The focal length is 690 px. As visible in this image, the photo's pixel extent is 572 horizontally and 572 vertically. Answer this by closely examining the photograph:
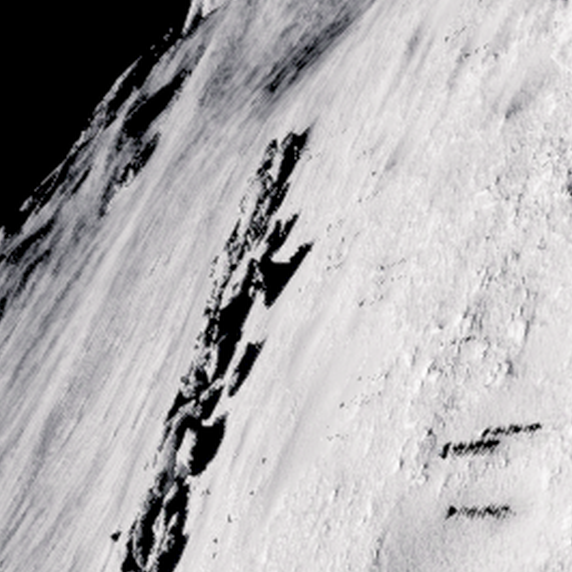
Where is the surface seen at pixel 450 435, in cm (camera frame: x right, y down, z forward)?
(70, 66, 300)

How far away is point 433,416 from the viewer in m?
3.25

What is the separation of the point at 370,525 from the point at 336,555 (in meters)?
0.32

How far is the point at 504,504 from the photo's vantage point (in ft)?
7.81

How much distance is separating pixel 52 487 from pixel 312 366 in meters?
30.7

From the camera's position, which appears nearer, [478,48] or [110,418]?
[478,48]

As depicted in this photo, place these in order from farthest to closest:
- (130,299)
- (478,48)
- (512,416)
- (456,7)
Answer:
(130,299), (456,7), (478,48), (512,416)

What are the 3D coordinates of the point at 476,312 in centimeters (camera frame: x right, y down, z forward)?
(91, 15, 344)

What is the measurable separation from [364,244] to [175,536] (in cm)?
433

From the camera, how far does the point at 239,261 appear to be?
1778 centimetres

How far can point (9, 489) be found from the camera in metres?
43.9

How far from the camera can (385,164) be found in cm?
752

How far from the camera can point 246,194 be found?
70.6ft

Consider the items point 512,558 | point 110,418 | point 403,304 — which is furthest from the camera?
point 110,418

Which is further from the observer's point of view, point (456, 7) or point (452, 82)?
point (456, 7)

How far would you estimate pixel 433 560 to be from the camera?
2.58 meters

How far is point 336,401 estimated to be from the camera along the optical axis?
4.78m

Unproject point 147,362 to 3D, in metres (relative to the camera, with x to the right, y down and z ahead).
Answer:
(-6.49, 3.62, 31.06)

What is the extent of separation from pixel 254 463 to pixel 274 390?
102 centimetres

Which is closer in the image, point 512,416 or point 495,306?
point 512,416

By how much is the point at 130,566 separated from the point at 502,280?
9.24 m

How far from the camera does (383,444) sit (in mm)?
3615

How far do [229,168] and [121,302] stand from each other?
13.5 meters
